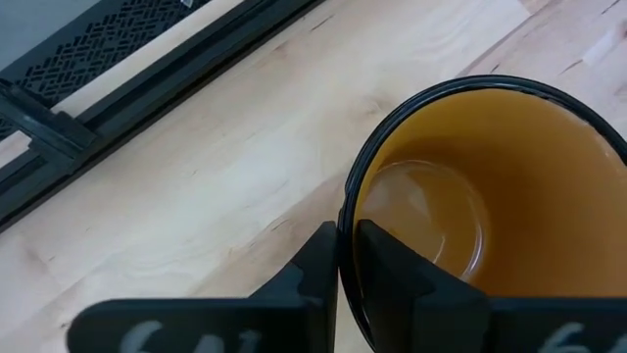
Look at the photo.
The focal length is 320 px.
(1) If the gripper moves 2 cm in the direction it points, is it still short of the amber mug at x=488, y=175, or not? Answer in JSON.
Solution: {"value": true}
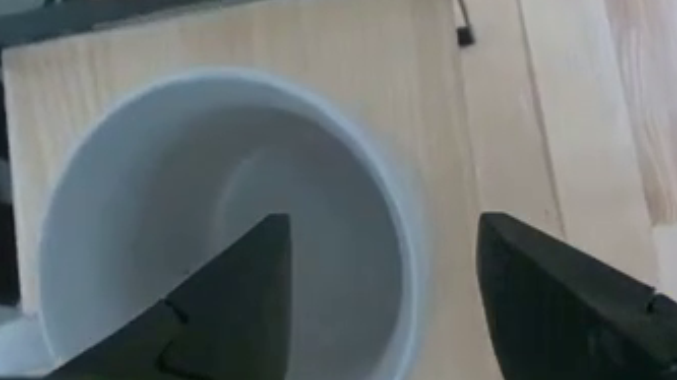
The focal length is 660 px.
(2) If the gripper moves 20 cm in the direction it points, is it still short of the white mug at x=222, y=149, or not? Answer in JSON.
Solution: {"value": false}
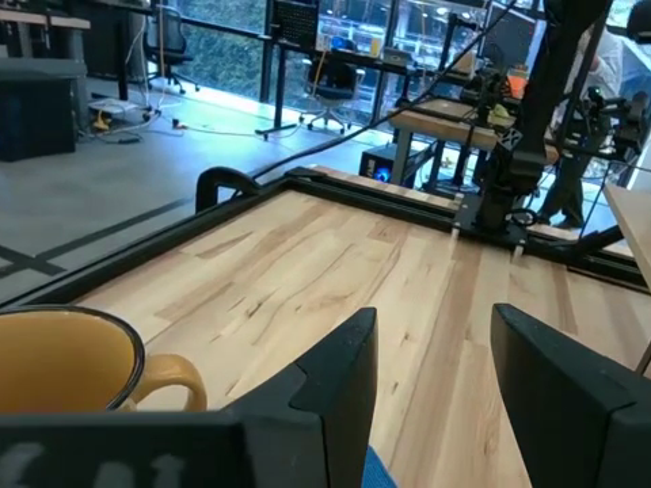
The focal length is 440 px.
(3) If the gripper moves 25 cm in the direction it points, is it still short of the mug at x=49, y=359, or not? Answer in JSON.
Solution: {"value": false}
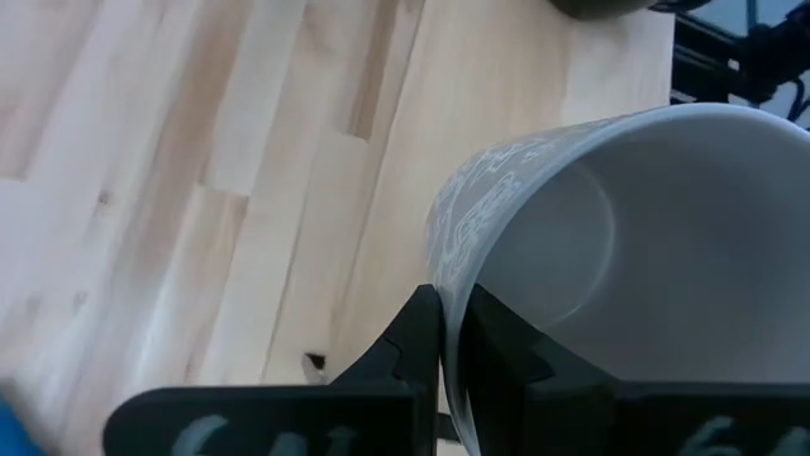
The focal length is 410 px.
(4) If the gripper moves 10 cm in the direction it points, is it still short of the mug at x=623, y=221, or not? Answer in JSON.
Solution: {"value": false}
